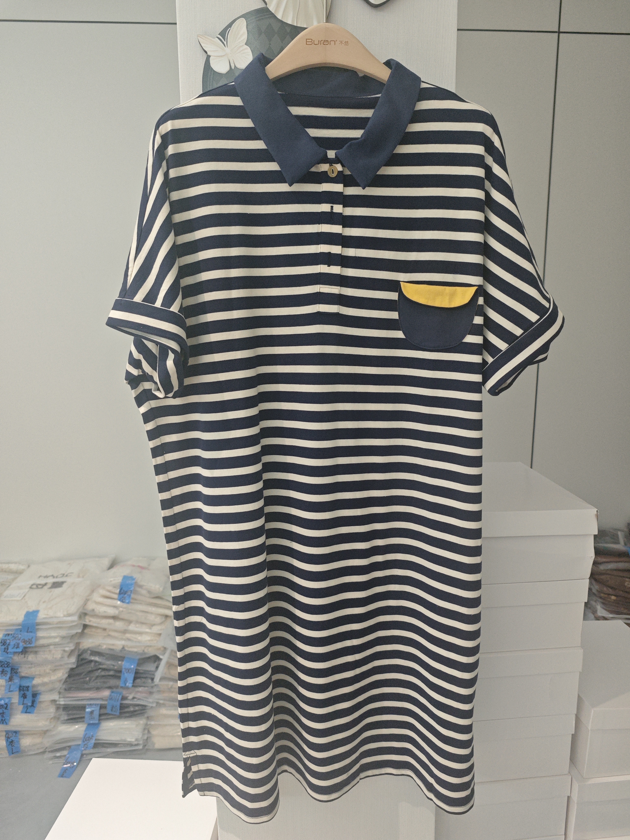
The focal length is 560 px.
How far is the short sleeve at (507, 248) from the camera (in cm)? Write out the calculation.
Endpoints: (496, 125), (492, 395)
Physical size ≈ 36.1 cm
Size in the image = √((496 − 492)² + (395 − 125)²) = 270 px
Distance = focal length × physical size / size in the image = 560 × 36.1 / 270 = 74.9 cm
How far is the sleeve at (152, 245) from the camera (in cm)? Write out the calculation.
Endpoints: (152, 138), (182, 386)
Physical size ≈ 33.2 cm
Size in the image = √((182 − 152)² + (386 − 138)²) = 250 px
Distance = focal length × physical size / size in the image = 560 × 33.2 / 250 = 74.4 cm
